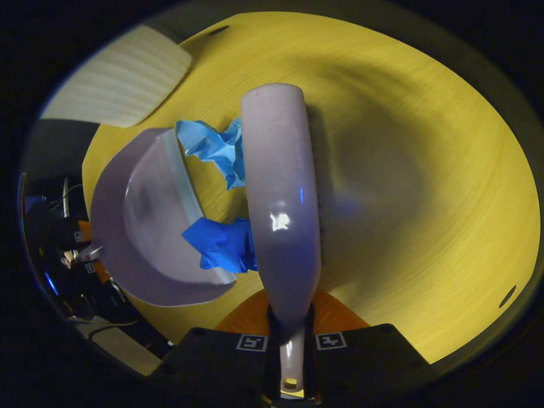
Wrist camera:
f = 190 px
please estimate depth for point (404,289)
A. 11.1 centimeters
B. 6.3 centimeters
A
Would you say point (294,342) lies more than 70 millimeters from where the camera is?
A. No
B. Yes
B
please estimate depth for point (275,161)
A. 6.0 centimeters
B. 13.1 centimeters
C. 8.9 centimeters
C
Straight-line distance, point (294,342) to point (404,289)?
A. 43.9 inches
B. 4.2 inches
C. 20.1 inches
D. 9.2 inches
B
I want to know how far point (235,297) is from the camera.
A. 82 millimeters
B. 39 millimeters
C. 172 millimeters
C
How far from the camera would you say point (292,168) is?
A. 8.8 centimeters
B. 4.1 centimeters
A
